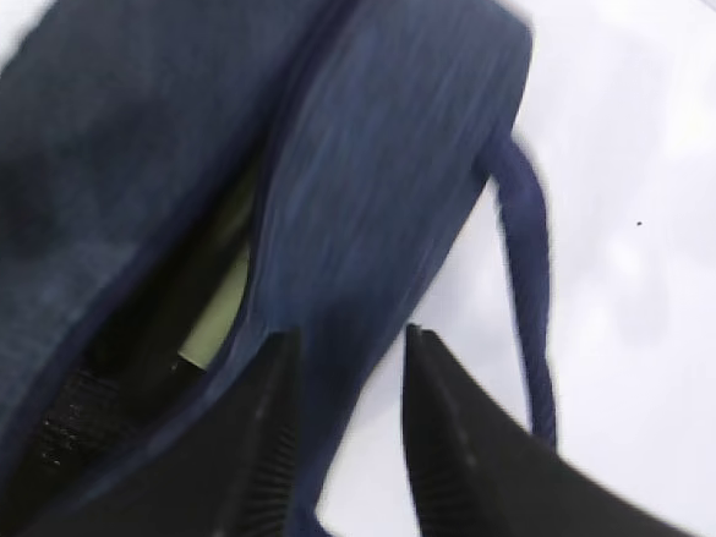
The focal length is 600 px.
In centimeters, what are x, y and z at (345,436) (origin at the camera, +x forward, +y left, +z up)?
(34.2, 0.7, -9.4)

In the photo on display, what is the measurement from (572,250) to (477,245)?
64mm

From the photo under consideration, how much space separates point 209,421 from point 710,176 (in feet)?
1.376

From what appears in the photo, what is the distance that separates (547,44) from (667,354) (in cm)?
21.4

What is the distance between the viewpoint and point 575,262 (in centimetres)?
38.0

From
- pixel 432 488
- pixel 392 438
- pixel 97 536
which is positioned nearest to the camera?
pixel 97 536

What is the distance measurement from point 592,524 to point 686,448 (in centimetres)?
39.5

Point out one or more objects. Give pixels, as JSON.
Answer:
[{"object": "pale green strip", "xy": [222, 311]}]

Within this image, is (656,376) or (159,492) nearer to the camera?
(159,492)

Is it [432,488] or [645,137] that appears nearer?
[432,488]

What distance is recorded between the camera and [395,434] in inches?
13.66

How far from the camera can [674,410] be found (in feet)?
1.301

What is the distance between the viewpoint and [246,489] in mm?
70

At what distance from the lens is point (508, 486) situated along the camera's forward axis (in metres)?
0.070

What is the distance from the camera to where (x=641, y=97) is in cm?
39.4

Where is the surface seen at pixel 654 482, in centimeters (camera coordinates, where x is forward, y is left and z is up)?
(39.0, -18.8, -13.6)

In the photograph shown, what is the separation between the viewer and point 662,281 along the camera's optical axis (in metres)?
0.395

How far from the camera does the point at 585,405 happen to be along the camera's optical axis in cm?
37.8
